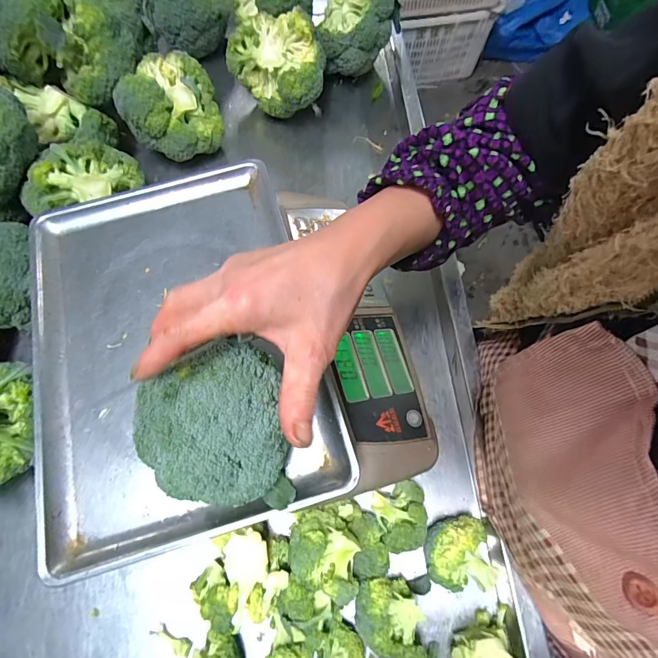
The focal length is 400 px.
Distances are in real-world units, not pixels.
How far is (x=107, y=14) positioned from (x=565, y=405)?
0.625m

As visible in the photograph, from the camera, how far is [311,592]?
34.0 cm

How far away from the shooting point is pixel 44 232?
39.3cm

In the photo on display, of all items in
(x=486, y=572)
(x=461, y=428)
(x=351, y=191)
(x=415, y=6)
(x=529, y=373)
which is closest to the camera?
(x=529, y=373)

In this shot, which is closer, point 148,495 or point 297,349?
point 297,349

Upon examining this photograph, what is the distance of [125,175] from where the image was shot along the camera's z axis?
18.88 inches

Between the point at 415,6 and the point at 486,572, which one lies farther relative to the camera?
the point at 415,6

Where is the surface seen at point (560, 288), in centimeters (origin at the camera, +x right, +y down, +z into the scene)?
(13.7, -2.4, 23.4)

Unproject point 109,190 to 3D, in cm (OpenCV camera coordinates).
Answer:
(-25.5, -16.1, 45.9)

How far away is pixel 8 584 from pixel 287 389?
402 mm

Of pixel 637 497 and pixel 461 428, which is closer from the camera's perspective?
pixel 637 497

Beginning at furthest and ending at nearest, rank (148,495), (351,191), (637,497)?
(351,191)
(148,495)
(637,497)

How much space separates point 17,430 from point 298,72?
1.711ft

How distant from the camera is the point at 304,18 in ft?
1.676

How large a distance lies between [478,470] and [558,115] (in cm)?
30.4

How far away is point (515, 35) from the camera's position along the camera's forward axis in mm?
1556

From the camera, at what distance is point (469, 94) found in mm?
1567

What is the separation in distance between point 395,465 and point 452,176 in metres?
0.255

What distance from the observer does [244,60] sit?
548 mm

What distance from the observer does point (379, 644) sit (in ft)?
1.092

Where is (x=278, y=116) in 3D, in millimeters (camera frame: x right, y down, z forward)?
(-72, -307, 570)

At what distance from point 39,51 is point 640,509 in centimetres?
71.5

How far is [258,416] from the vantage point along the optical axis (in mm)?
258
